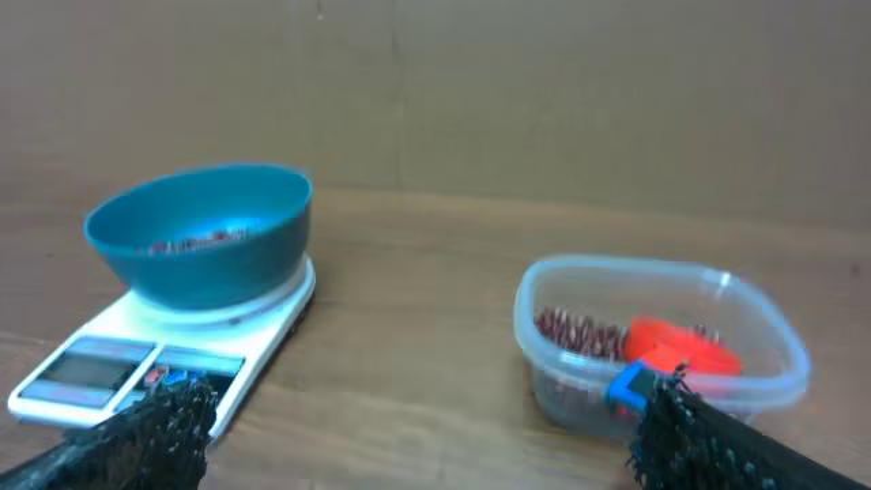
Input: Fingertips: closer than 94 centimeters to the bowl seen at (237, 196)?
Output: yes
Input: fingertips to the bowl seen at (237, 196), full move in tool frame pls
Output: 19.5 centimeters left / 6.8 centimeters down / 34.2 centimeters forward
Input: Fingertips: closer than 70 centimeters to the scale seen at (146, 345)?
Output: yes
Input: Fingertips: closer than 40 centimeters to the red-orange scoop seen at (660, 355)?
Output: yes
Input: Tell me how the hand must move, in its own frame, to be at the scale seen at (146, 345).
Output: 21.7 centimeters left / 13.6 centimeters down / 19.5 centimeters forward
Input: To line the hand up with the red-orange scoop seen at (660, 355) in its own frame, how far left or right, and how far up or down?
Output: 12.6 centimeters right / 8.8 centimeters down
